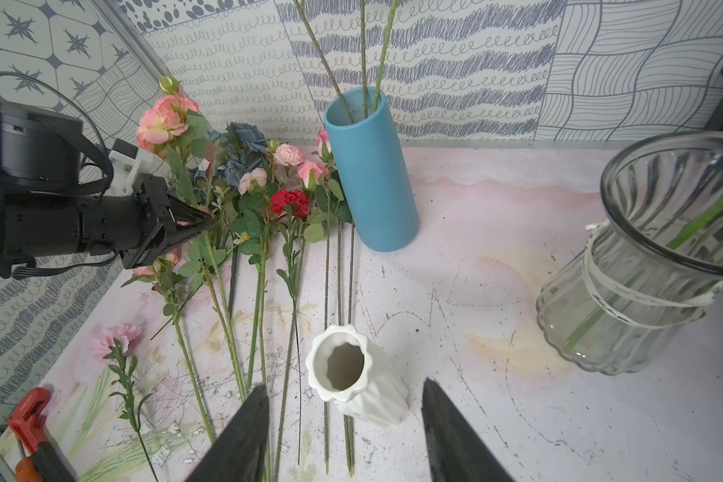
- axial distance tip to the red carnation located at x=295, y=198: 41.6 cm
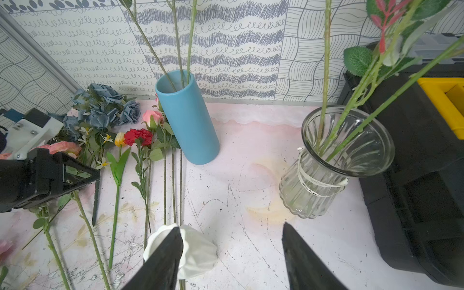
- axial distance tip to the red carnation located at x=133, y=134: 33.4 cm
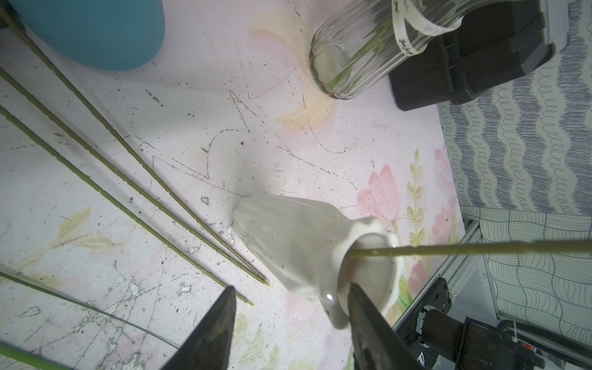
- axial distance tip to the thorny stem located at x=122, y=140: 12.5 cm
